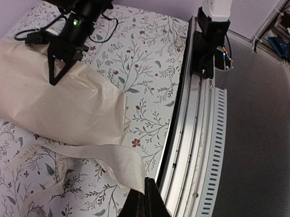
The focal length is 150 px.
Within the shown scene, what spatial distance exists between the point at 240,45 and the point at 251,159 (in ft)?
1.407

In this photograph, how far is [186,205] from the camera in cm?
26.2

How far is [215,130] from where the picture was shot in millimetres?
338

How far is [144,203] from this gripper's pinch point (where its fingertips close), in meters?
0.025

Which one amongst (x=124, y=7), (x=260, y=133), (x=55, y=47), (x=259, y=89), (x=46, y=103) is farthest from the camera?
(x=124, y=7)

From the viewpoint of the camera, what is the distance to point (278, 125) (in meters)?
0.364

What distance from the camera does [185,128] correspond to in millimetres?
333

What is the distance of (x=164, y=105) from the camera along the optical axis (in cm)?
35.3

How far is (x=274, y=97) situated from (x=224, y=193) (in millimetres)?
384

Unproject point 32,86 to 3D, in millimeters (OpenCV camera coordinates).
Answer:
(-235, -41, 266)

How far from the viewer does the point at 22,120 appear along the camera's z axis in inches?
10.07

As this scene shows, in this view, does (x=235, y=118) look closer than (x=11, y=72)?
No

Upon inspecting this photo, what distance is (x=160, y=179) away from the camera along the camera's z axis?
0.944 ft

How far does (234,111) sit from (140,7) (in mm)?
506

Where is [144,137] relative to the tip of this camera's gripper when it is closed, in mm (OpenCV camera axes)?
(2, 13, 223)

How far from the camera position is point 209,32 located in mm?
316

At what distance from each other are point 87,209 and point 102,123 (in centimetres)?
18.0

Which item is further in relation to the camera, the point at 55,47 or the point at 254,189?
the point at 254,189

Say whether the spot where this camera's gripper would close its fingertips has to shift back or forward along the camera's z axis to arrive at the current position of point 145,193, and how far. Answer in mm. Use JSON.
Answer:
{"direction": "back", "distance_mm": 20}

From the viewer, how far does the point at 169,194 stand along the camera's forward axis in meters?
0.272

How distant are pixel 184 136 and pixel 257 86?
0.334m

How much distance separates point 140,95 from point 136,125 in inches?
2.92

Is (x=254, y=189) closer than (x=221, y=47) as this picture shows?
Yes

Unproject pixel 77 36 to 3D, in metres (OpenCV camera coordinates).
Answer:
(-0.123, -0.130, 0.250)

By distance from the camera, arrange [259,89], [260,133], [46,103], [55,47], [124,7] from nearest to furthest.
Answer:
[55,47]
[46,103]
[260,133]
[259,89]
[124,7]

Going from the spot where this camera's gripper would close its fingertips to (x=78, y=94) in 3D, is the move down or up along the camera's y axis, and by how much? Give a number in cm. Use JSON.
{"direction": "up", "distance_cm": 7.6}

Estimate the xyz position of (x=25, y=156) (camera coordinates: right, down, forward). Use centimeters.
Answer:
(-26.7, 11.3, 26.5)
